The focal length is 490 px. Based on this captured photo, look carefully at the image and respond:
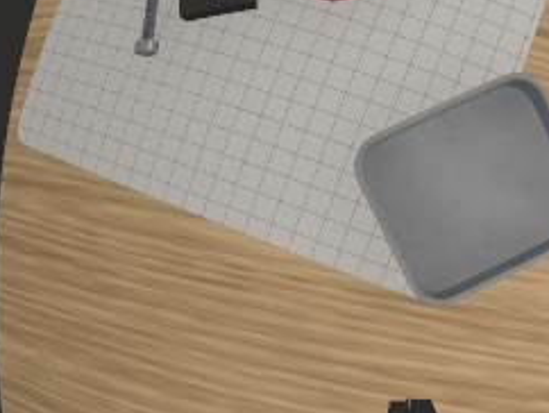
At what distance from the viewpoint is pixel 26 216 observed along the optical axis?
33.3 centimetres

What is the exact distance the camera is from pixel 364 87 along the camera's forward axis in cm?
27.0

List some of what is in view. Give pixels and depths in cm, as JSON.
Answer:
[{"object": "tray", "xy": [477, 189], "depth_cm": 25.3}, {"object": "bolt", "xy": [150, 19], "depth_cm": 29.1}]

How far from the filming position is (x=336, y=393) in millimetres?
281

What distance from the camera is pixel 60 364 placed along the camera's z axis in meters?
0.332

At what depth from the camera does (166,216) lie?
303 millimetres

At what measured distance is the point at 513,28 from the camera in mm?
247

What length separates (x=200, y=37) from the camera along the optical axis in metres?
0.293
